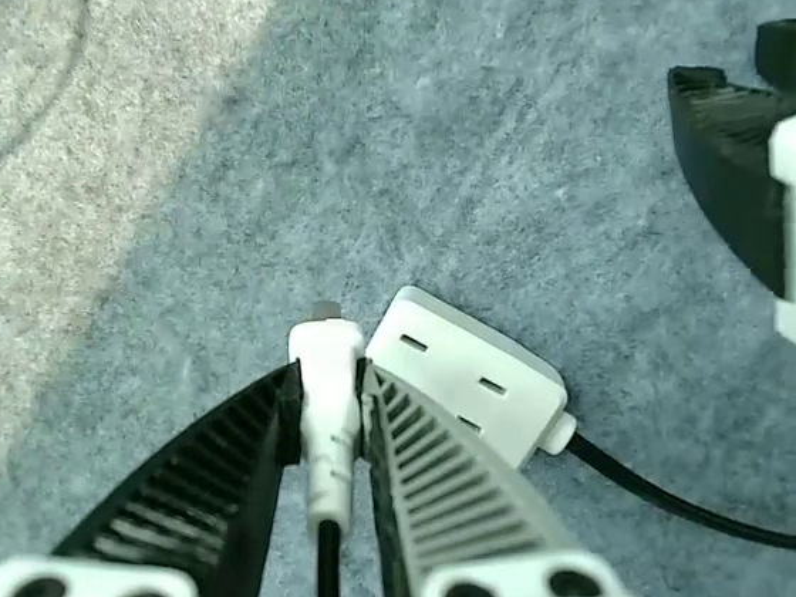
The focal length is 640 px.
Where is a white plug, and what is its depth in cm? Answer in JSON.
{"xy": [333, 412], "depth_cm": 12.3}
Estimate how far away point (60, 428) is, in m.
0.219
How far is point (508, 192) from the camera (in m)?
0.185
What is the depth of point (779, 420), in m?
0.182
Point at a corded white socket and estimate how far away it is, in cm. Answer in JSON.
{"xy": [485, 377], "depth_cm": 17.0}
